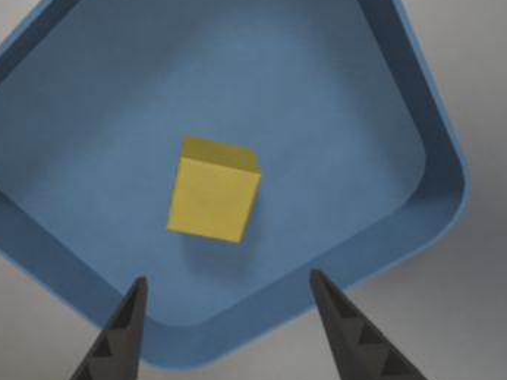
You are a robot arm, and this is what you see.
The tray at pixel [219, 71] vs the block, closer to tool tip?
The answer is the block.

